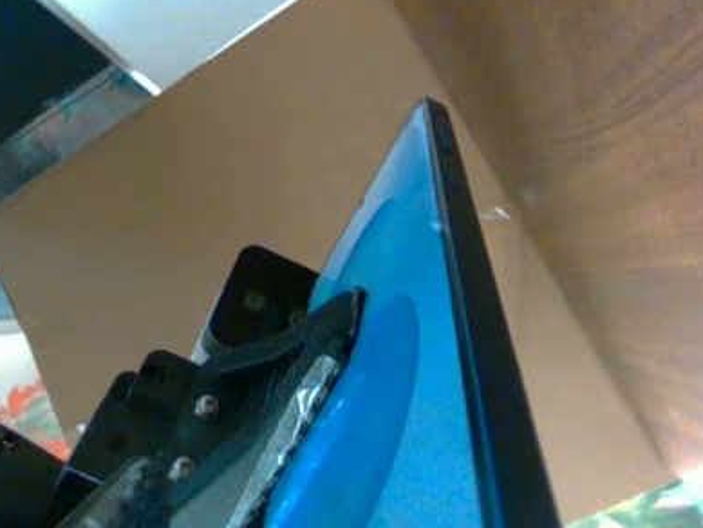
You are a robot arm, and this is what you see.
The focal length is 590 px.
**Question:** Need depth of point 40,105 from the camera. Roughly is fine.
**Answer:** 90 cm, roughly.

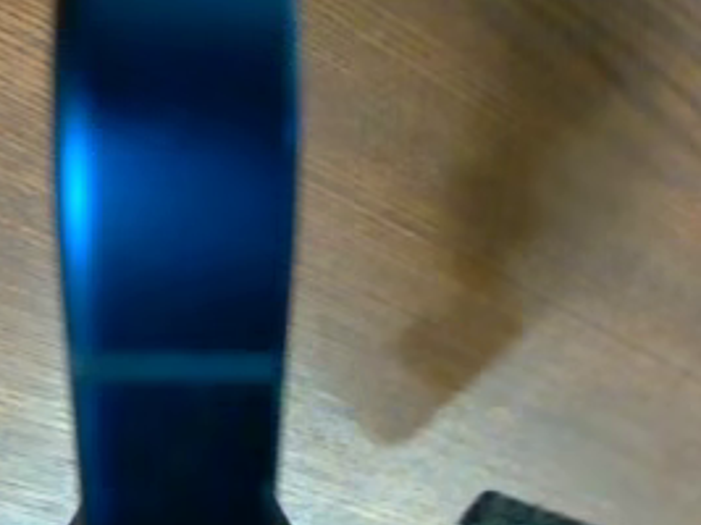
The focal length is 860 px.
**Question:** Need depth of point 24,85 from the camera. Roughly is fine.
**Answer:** 21 cm, roughly.

